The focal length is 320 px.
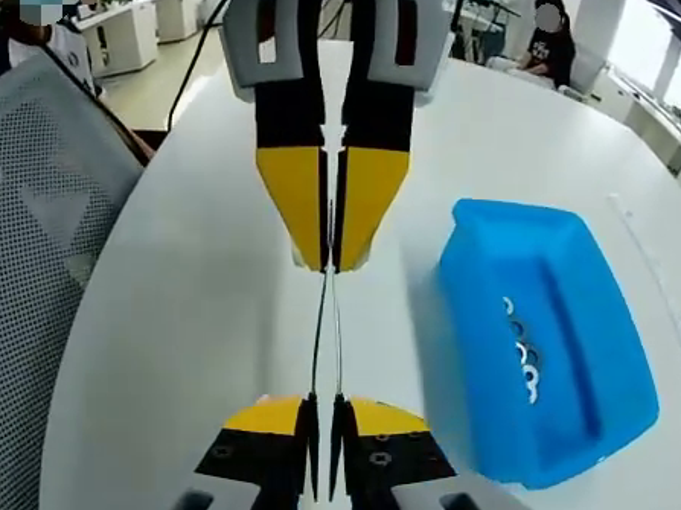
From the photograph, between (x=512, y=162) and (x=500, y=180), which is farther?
(x=512, y=162)

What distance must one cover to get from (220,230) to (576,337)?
0.910 ft

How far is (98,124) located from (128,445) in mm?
257

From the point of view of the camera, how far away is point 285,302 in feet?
0.628

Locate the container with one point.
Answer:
[601, 385]

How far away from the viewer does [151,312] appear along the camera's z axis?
17.4cm

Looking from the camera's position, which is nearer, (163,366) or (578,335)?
(163,366)

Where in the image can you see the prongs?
(319, 341)

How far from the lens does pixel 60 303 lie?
0.171 m

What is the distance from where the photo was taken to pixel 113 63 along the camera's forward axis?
2207 mm

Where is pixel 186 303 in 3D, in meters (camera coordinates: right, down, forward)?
(-0.095, 0.030, 0.181)

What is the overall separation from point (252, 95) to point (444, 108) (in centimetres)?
38.1

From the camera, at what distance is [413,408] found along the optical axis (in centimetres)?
15.8

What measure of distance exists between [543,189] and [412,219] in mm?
190

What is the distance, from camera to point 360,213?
0.106 metres

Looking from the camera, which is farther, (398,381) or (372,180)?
(398,381)

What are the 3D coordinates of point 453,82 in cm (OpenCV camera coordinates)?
(20.0, -30.1, 48.3)

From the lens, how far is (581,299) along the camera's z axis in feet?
0.625

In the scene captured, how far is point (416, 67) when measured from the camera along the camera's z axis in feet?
0.289
